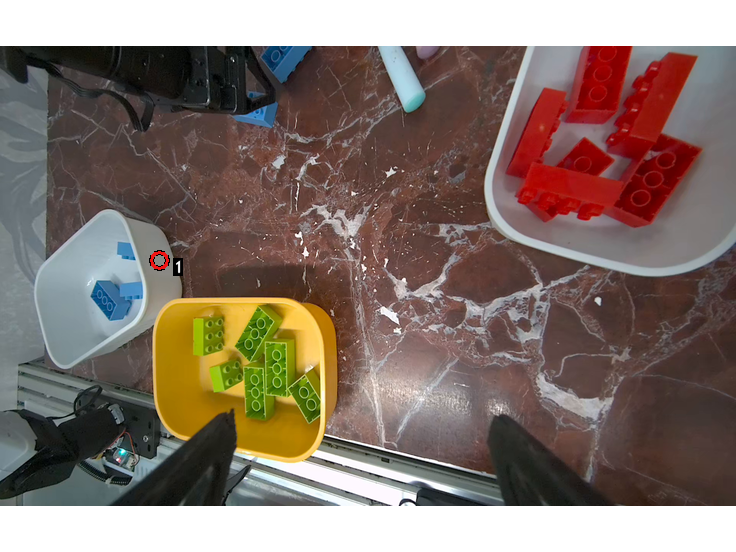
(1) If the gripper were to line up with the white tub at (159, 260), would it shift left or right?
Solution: left
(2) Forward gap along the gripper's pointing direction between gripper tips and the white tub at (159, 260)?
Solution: 11.3 in
